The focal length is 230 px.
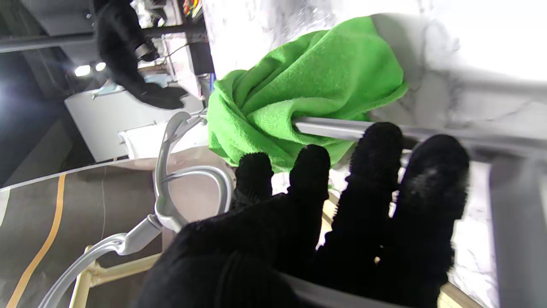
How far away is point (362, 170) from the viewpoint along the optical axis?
0.337ft

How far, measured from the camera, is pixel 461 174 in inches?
3.18

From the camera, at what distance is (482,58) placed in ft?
0.508

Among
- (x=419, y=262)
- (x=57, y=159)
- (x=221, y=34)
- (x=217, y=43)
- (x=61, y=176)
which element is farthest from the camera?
(x=57, y=159)

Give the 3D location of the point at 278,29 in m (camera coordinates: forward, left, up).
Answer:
(0.386, -0.016, 0.222)

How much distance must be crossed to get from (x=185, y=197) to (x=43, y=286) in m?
0.403

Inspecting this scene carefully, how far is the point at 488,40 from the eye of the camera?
150 millimetres

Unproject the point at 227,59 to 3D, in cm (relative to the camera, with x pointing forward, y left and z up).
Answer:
(69.0, 12.0, 30.7)

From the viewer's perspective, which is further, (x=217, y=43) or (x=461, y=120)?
(x=217, y=43)

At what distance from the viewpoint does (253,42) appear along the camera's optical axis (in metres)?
0.491

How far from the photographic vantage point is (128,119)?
375.9 centimetres

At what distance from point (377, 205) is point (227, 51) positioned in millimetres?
692

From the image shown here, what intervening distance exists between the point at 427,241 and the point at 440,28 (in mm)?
172

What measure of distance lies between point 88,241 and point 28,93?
15.022 feet

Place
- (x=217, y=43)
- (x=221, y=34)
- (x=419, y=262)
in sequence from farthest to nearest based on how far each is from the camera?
(x=217, y=43) → (x=221, y=34) → (x=419, y=262)

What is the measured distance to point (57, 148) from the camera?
3.863 metres

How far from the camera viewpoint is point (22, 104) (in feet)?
11.458

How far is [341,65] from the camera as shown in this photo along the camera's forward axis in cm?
17.8

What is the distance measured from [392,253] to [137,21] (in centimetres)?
34.3

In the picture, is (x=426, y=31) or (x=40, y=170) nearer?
(x=426, y=31)

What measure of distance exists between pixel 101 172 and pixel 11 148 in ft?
12.447

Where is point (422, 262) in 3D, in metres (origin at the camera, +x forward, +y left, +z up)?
(0.083, -0.055, -0.035)

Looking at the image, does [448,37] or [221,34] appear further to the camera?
[221,34]
